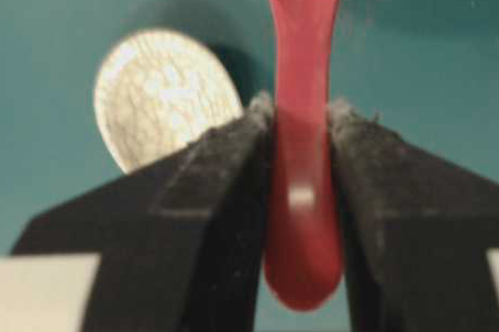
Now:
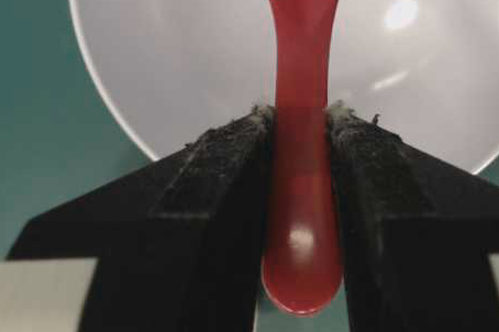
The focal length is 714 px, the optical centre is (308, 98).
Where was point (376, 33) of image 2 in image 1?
out of view
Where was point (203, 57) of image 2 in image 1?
out of view
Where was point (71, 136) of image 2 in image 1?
[83, 1]
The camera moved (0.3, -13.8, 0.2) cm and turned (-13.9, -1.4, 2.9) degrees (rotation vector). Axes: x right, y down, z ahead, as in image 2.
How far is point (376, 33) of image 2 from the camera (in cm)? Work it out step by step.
Same point in image 1: out of view, so can't triangulate
Depth by eye ≈ 26.7 cm
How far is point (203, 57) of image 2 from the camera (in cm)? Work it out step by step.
Same point in image 1: out of view, so can't triangulate
Depth by eye ≈ 26.4 cm
